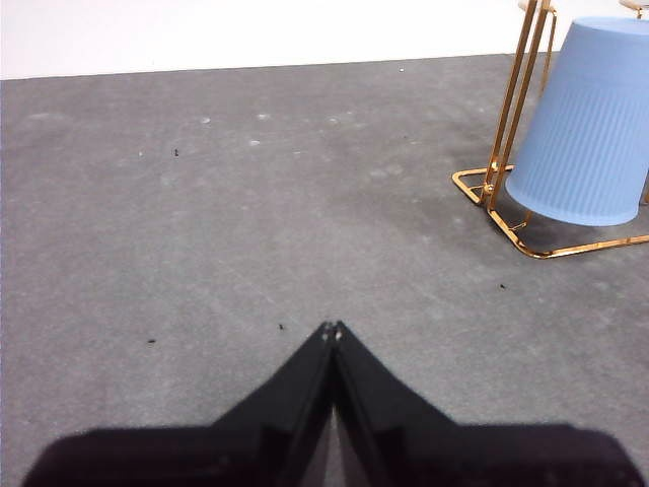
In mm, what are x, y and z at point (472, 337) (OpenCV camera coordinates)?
(81, 54, 268)

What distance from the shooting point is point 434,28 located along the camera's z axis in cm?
71.7

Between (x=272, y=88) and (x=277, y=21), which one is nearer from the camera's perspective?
(x=272, y=88)

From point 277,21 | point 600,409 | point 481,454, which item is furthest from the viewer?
point 277,21

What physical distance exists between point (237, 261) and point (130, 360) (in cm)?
9.7

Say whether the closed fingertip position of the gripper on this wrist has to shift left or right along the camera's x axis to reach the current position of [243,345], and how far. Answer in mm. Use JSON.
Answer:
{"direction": "left", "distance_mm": 50}

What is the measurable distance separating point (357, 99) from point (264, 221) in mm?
290

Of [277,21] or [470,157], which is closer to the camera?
[470,157]

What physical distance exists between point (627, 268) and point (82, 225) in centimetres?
39.5

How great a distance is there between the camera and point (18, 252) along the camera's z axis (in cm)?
32.5

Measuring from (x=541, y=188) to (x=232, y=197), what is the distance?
236mm

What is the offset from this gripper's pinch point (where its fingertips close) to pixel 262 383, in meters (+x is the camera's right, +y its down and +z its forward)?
(-0.036, 0.046, 0.108)

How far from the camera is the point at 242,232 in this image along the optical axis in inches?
13.67

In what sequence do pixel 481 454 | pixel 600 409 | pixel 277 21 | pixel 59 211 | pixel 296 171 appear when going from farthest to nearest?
pixel 277 21 > pixel 296 171 > pixel 59 211 > pixel 600 409 > pixel 481 454

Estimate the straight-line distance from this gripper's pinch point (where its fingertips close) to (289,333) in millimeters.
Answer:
140

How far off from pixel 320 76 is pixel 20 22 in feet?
1.302

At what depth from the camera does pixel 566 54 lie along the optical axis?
0.873 ft

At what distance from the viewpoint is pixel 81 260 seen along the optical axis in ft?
1.045

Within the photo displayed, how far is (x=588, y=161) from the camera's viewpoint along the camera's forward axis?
0.269m

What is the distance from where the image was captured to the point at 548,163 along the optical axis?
28.5 centimetres

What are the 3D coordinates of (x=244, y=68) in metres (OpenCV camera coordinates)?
(-0.129, -0.260, 0.683)

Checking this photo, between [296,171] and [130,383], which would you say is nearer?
[130,383]

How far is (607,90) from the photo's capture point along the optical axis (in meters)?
0.251

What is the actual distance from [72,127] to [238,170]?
215mm

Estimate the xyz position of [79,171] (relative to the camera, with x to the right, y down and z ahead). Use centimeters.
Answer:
(-22.8, -6.5, 41.8)

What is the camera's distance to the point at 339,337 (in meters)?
0.118

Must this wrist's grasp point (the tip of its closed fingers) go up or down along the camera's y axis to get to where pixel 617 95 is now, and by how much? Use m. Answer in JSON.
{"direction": "up", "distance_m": 0.107}
